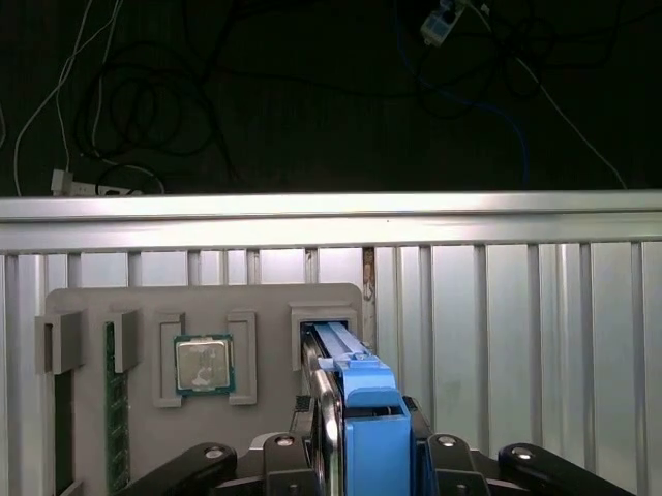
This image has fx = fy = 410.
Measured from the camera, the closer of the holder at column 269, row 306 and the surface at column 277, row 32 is the holder at column 269, row 306.
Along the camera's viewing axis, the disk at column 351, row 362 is 14.5 centimetres out.
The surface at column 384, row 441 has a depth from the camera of 11.7 centimetres.
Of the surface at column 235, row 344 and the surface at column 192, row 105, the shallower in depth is the surface at column 235, row 344.
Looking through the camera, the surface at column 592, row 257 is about 29.6 centimetres away.
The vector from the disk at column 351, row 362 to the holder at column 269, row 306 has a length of 13.6 centimetres.
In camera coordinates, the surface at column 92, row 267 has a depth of 27.2 centimetres.
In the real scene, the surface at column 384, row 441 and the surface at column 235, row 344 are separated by 16.4 centimetres, point to point.
